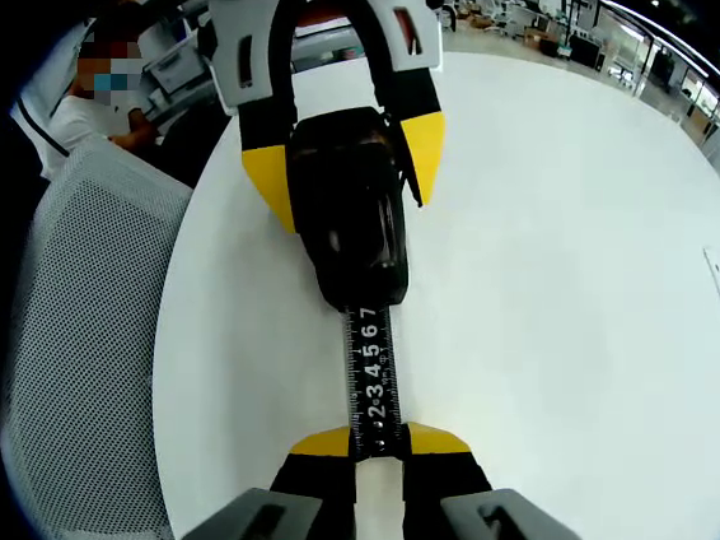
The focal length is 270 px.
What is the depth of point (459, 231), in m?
0.162
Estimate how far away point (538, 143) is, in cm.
19.3
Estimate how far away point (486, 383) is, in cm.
12.7
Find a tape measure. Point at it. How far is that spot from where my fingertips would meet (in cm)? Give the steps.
Where the fingertips would meet: pixel (391, 423), depth ≈ 12.5 cm
Tape measure: pixel (377, 437), depth ≈ 11.0 cm
Forward = object depth - fingertip depth = 11.0 - 12.5 = -1.5 cm
Right of the fingertips ≈ -0.7 cm
Down from the fingertips ≈ -0.1 cm
Distance = √(forward² + right² + down²) = √((-1.5)² + (-0.7)² + (-0.1)²) = 1.7 cm
